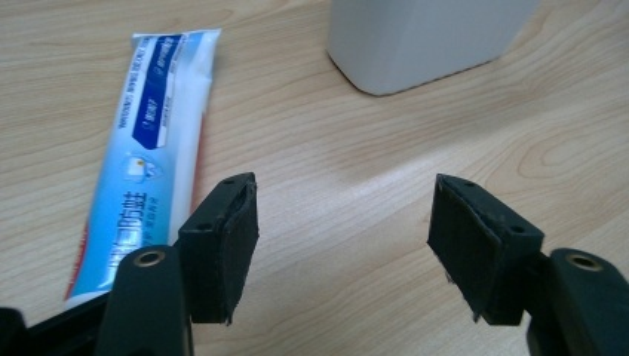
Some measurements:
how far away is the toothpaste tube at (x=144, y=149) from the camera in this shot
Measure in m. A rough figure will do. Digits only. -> 0.14
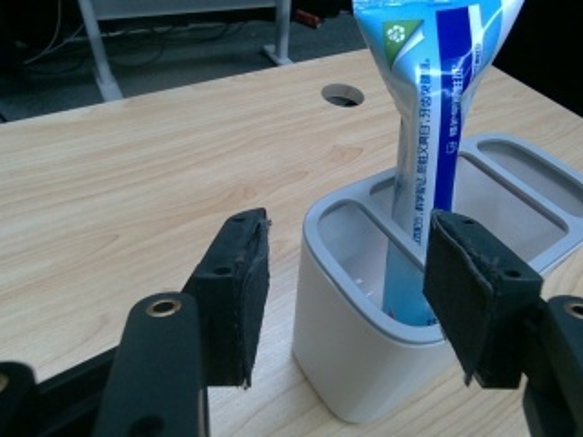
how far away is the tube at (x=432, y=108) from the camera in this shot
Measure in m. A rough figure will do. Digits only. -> 0.13
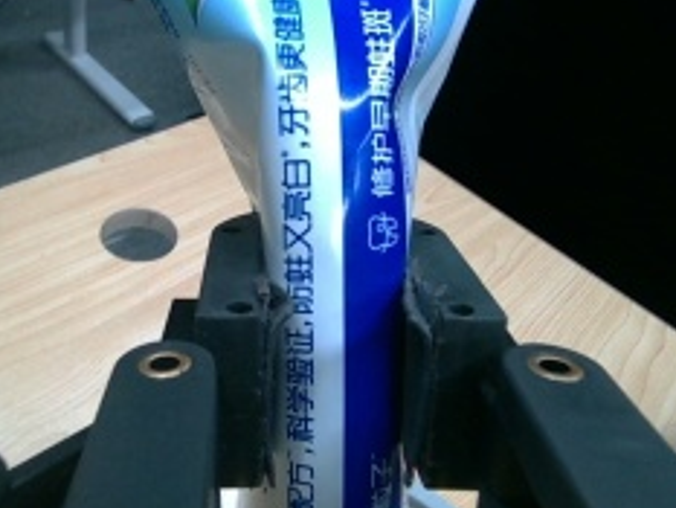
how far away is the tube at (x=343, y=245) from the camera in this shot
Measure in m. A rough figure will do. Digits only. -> 0.08
